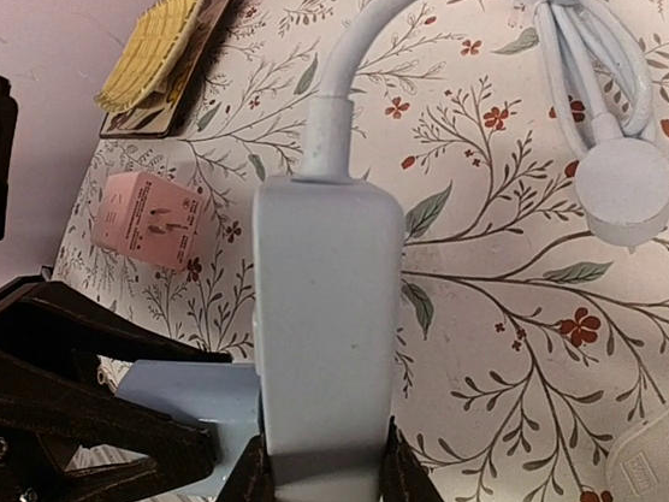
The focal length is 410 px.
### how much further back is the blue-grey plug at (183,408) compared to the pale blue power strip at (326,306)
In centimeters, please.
Approx. 2.3 centimetres.

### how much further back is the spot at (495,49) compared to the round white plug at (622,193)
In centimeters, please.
Approx. 7.6 centimetres.

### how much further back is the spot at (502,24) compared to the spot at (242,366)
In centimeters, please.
Approx. 7.3 centimetres.

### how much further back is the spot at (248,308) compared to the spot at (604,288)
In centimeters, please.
Approx. 10.6 centimetres.

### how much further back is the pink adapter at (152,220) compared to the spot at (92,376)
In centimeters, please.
Approx. 13.2 centimetres.

